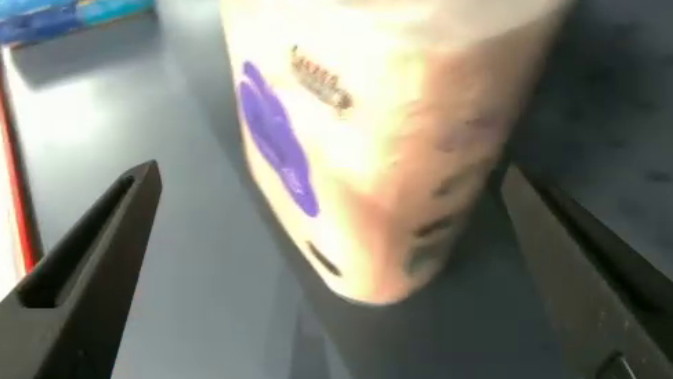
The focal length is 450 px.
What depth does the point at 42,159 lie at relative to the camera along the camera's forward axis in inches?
12.75

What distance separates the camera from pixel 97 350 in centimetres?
8.3

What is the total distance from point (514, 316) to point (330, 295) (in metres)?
0.105

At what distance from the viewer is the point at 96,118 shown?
1.154 ft

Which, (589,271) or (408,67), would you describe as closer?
(589,271)

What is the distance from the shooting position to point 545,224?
0.111 meters

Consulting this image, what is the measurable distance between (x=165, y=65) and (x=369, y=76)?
1.051 feet

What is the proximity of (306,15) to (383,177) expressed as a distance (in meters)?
0.063

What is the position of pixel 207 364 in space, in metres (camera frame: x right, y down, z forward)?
(-0.069, 0.095, 0.243)

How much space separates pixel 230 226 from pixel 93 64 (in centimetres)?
22.3

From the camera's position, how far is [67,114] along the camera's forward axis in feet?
1.160

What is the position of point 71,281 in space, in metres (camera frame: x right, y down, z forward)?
(-0.051, 0.018, 0.084)

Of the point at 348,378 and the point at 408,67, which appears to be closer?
the point at 408,67

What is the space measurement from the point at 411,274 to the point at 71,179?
24.4 cm

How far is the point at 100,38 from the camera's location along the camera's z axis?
0.418m

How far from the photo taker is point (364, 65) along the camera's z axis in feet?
0.425

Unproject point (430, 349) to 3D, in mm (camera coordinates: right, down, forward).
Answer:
(52, 88, 256)

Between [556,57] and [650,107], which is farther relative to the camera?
[556,57]

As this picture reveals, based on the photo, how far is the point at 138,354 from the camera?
24.4cm

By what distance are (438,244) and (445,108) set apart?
0.108 m

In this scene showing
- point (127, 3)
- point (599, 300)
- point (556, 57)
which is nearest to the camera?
point (599, 300)

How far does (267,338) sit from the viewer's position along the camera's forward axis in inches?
10.00

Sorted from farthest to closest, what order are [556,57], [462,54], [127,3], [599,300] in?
[127,3], [556,57], [462,54], [599,300]
